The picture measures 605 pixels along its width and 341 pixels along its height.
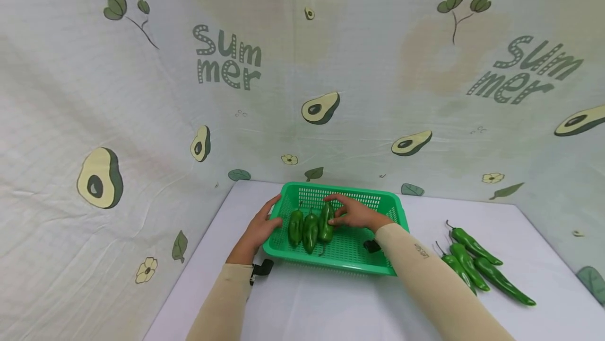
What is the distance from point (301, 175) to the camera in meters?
0.768

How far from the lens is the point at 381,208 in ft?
2.151

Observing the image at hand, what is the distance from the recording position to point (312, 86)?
0.502 metres

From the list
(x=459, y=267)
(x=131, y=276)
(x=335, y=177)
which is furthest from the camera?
(x=335, y=177)

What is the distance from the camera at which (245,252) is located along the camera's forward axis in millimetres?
478

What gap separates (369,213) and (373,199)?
158mm

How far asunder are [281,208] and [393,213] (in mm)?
319

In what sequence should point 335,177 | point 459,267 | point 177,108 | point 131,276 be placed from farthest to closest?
point 335,177 > point 459,267 > point 177,108 > point 131,276

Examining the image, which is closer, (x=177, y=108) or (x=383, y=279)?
(x=177, y=108)

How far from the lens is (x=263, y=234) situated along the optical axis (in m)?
0.505

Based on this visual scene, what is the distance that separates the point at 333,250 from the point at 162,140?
1.674 ft

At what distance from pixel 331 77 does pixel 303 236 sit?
459 millimetres

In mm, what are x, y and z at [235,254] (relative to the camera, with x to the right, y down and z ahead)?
(-146, 203, 475)

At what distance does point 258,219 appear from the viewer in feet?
1.818

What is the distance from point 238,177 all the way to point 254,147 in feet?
0.583

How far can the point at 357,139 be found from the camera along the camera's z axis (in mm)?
609

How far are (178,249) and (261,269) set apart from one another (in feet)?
0.716

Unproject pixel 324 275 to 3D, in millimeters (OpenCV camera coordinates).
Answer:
(59, 296, 553)

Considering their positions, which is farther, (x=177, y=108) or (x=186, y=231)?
(x=186, y=231)

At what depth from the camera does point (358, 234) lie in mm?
641

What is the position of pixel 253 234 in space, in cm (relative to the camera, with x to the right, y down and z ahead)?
(-11.2, 16.3, 49.8)

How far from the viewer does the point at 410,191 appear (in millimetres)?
767

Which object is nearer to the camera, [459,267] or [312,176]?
[459,267]
